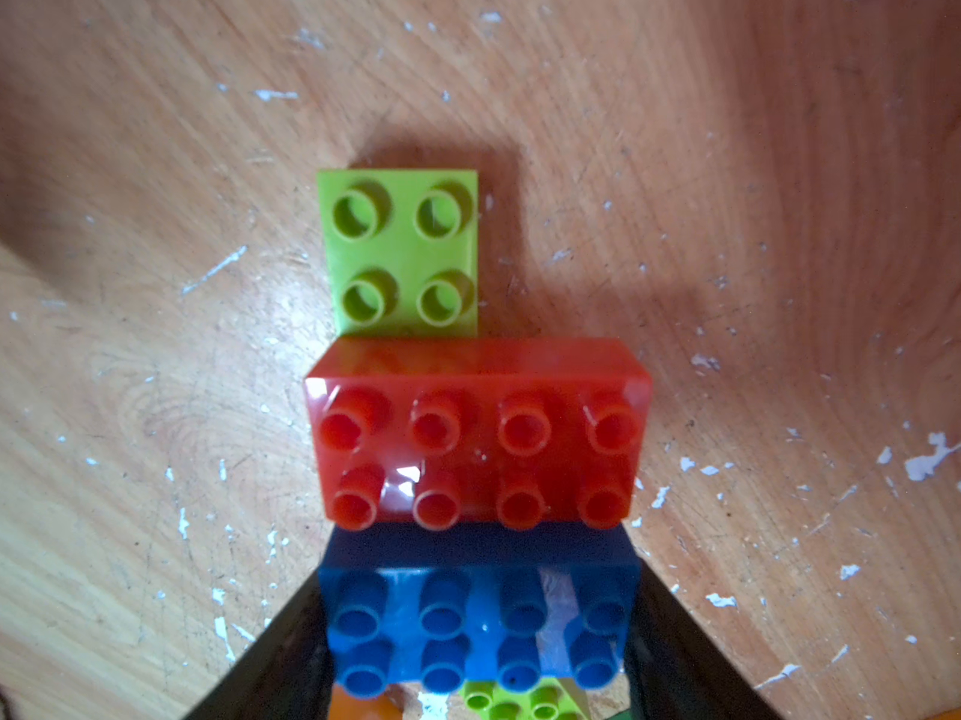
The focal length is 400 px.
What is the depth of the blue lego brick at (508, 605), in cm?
7.6
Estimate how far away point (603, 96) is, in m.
0.091
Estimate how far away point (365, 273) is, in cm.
8.3
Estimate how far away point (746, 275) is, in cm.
10.6
